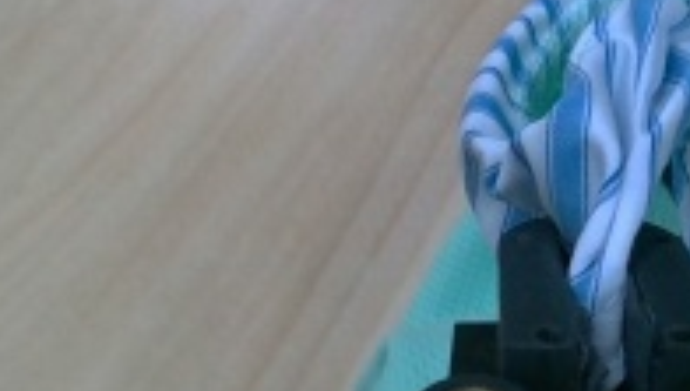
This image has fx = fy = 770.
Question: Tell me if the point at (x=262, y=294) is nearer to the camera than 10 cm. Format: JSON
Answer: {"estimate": false}

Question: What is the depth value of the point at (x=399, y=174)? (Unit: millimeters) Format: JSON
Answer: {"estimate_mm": 212}

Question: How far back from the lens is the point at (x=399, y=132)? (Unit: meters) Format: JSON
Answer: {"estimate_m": 0.217}

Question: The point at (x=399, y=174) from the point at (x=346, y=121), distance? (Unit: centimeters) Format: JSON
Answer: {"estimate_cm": 2.4}

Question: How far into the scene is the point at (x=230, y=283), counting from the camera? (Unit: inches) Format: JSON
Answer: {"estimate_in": 8.5}

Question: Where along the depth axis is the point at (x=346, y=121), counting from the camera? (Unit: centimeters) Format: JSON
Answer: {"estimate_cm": 22.5}

